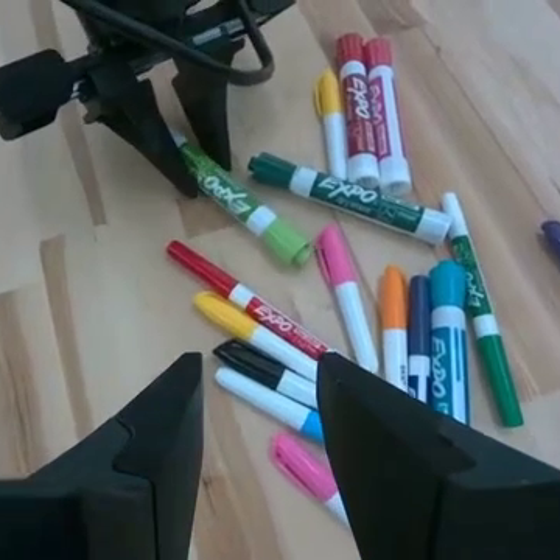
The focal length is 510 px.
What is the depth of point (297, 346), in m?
0.268
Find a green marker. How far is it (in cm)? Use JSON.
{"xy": [478, 301], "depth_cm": 27.3}
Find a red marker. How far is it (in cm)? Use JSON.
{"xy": [360, 117], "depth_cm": 31.5}
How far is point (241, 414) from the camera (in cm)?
26.4
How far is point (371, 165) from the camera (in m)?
0.302
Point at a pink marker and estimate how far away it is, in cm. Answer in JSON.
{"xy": [308, 473], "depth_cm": 24.2}
